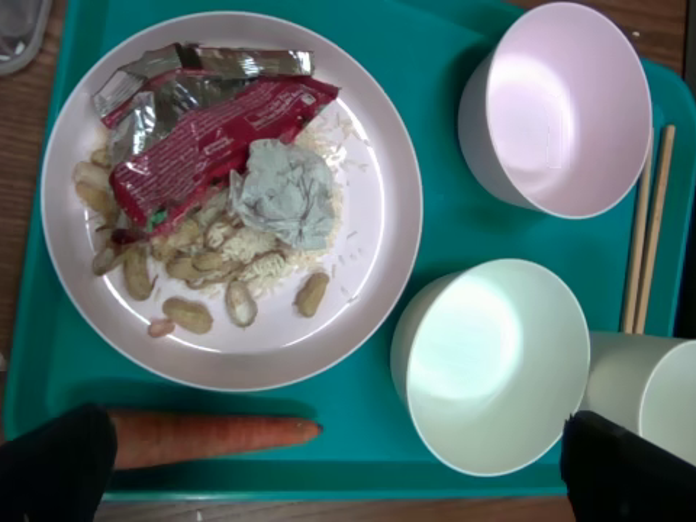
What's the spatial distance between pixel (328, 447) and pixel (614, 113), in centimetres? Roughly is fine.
approx 27 cm
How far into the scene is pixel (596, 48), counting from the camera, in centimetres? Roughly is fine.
It's roughly 28 cm from the lens.
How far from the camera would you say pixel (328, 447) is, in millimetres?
Close to 274 mm.
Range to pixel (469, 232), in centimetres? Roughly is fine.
30 cm or so.
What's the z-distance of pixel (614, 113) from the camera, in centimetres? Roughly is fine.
Depth: 30 cm.
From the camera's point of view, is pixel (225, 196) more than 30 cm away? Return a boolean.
False
